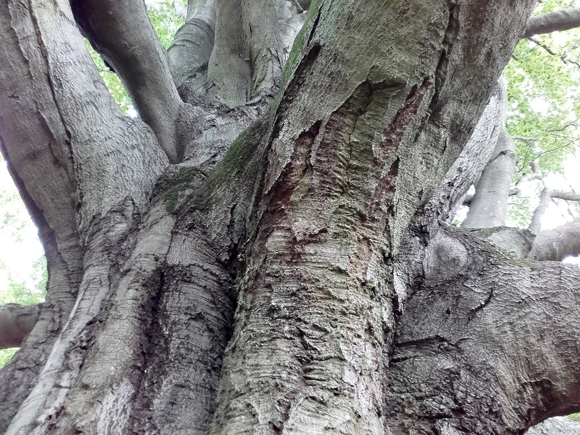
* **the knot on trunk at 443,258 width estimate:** 14.3 cm
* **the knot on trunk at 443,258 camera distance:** 190.2 cm
